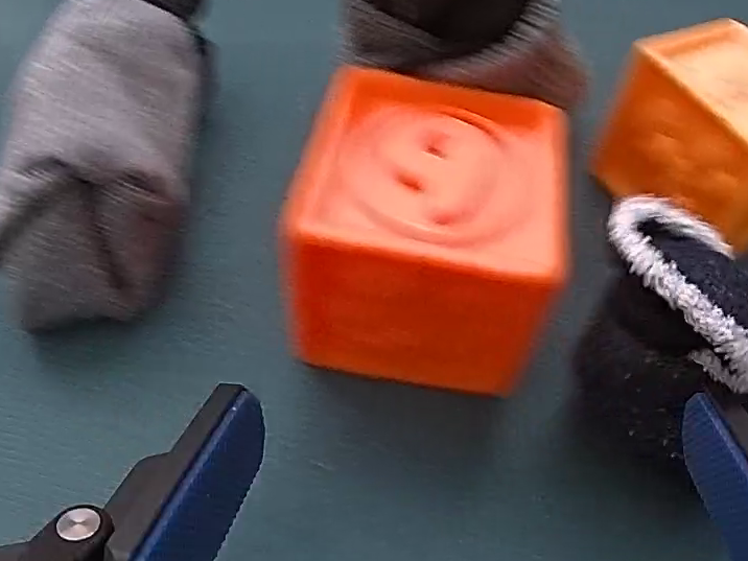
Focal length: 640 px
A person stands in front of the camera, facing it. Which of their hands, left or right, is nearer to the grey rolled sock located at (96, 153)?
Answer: right
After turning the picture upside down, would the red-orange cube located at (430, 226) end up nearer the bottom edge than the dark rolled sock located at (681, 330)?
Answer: yes
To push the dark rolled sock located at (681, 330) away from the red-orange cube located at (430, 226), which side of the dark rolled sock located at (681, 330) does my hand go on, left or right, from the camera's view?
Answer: left
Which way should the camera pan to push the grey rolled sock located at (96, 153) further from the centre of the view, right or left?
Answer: right
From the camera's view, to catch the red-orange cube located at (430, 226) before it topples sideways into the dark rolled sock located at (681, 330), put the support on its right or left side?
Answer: right
